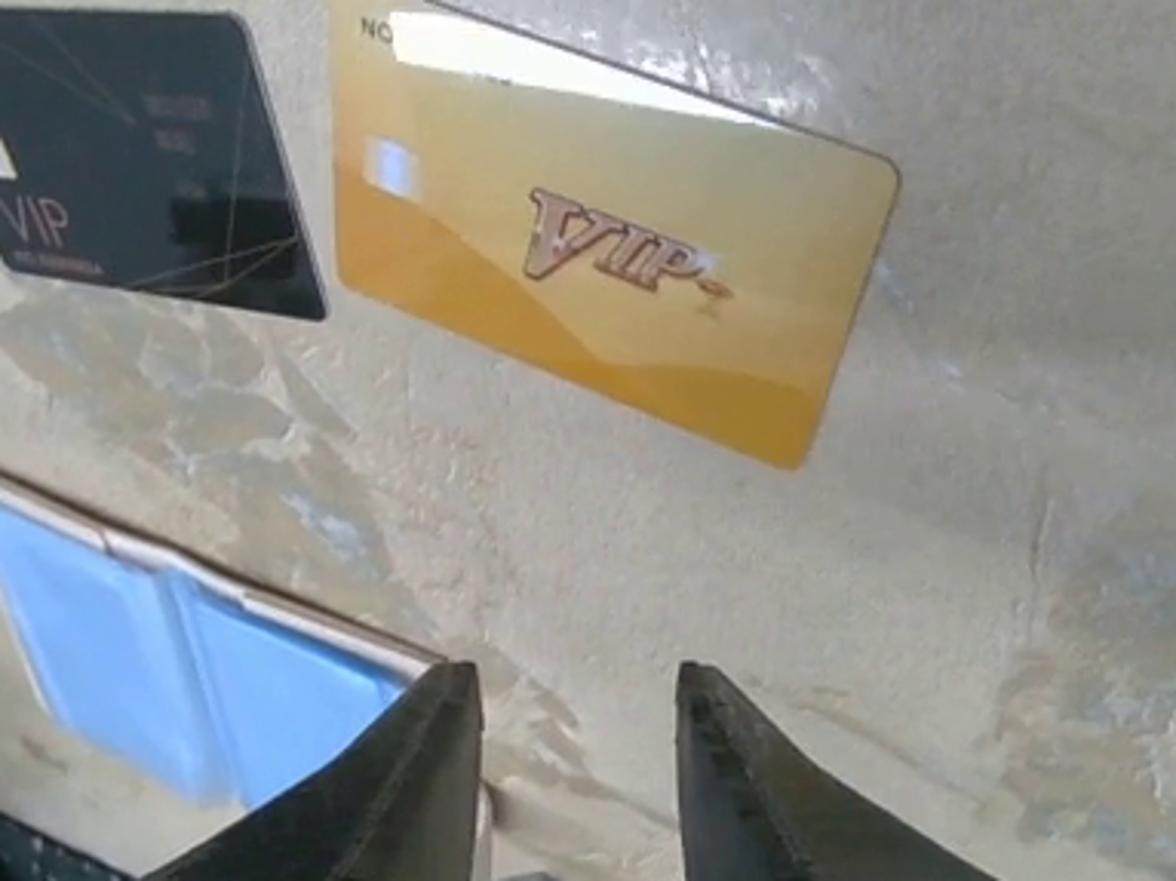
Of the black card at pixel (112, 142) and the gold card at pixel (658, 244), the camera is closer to the gold card.
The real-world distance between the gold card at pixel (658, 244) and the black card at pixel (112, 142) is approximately 11 centimeters.
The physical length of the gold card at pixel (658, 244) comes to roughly 8 centimeters.
